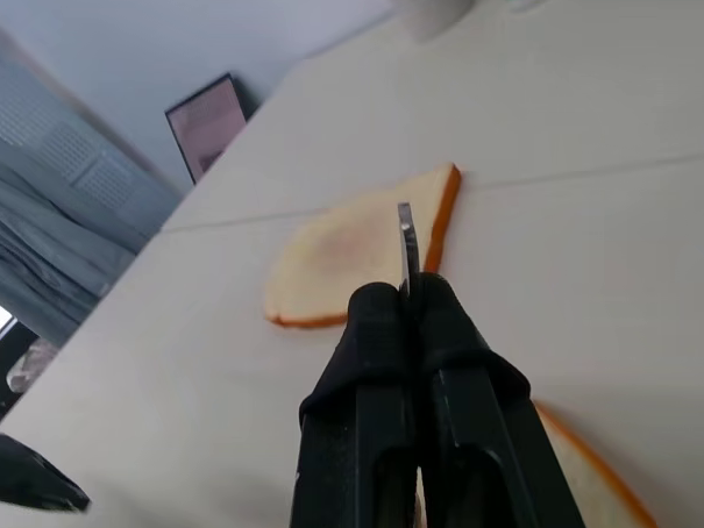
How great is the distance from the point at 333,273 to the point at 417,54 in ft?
1.05

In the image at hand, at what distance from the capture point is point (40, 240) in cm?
118.5

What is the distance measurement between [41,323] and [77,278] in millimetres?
147

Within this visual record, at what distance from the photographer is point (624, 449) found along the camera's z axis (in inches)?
5.65

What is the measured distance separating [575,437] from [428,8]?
1.491 ft

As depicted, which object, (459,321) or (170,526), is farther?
(170,526)

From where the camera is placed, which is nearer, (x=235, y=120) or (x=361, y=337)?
(x=361, y=337)

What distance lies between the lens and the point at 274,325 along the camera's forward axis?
1.039ft

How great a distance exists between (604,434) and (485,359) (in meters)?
0.11

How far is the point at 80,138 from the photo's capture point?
130.6cm

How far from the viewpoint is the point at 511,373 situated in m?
0.07

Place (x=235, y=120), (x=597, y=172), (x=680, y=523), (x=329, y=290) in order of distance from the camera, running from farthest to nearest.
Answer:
(x=235, y=120), (x=329, y=290), (x=597, y=172), (x=680, y=523)

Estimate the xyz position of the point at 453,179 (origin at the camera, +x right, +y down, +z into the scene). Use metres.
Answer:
(0.063, -0.052, 0.284)

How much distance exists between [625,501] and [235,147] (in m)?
0.68

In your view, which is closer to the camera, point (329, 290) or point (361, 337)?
point (361, 337)

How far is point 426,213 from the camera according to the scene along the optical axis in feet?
0.89

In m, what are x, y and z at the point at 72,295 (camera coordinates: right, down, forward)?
(-0.741, 0.085, 1.214)

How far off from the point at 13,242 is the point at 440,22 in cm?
119.9

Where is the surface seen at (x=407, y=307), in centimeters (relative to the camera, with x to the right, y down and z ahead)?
(1.0, 0.8, 8.4)

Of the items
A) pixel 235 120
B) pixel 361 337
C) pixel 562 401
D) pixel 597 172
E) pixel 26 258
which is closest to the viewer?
pixel 361 337

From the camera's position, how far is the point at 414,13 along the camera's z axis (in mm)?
479

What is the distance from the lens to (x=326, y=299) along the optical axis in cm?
27.8

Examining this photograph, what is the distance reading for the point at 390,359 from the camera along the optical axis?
0.07 m
